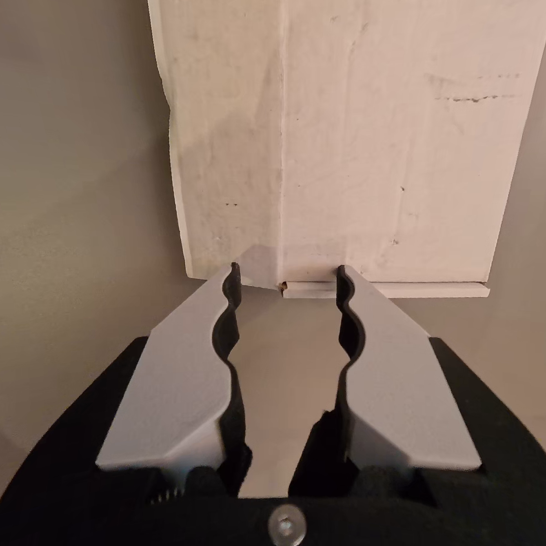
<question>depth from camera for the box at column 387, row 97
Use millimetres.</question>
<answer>About 133 mm</answer>
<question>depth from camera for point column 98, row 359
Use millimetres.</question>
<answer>About 206 mm</answer>
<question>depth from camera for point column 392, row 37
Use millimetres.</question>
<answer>About 128 mm</answer>
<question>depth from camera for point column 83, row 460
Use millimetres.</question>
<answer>About 61 mm</answer>
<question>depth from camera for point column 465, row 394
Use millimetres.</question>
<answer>About 71 mm</answer>
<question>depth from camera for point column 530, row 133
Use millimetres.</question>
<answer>About 191 mm</answer>
